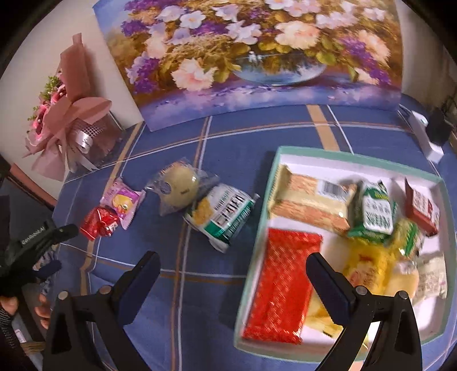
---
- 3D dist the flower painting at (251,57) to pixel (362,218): 0.292 metres
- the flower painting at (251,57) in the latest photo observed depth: 0.224 metres
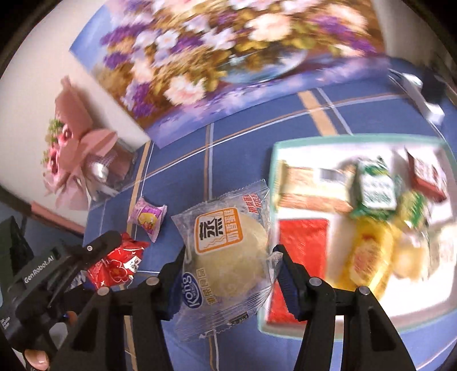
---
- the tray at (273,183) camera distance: 0.203 metres
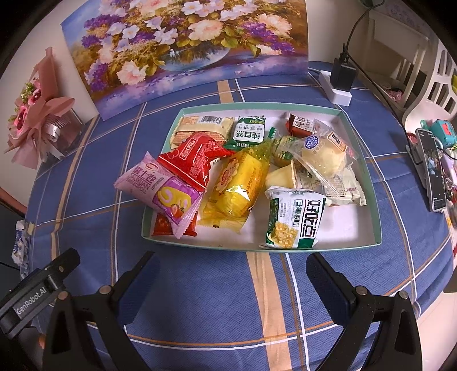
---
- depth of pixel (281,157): 0.214 metres
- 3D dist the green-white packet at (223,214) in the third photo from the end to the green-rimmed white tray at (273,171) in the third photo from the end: 0.074 metres
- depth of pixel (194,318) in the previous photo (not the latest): 0.079 metres
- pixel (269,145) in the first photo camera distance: 0.253 metres
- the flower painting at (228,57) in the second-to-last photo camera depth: 0.231 metres
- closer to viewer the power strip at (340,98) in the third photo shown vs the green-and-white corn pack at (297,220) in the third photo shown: The green-and-white corn pack
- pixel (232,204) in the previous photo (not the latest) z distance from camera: 0.113 metres
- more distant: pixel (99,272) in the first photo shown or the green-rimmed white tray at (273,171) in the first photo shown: Pixel (99,272) in the first photo shown
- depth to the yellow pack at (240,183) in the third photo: 0.175 metres
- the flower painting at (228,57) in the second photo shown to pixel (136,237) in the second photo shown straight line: 0.401 metres
